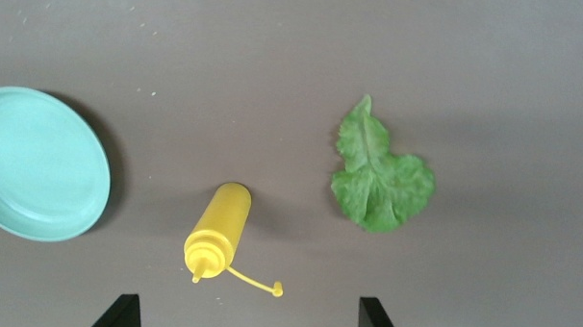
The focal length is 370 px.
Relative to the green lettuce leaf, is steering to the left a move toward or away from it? away from
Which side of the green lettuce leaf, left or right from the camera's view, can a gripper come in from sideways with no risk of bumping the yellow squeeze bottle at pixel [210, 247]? right
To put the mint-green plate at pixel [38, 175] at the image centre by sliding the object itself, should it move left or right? right
